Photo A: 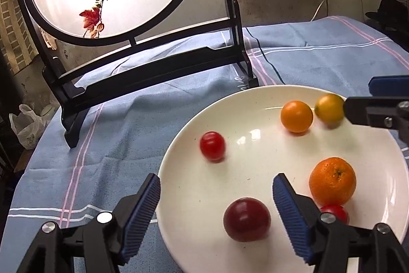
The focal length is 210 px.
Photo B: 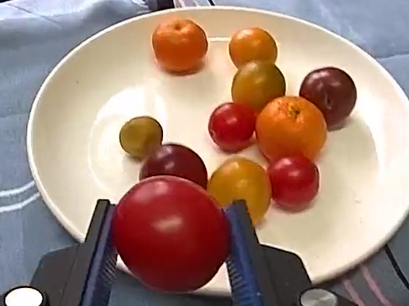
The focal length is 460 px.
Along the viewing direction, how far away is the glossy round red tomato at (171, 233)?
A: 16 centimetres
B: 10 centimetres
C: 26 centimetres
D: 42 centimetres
B
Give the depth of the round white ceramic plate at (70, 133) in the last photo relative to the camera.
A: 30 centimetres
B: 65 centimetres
A
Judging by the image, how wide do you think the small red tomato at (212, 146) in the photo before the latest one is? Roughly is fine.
3 centimetres
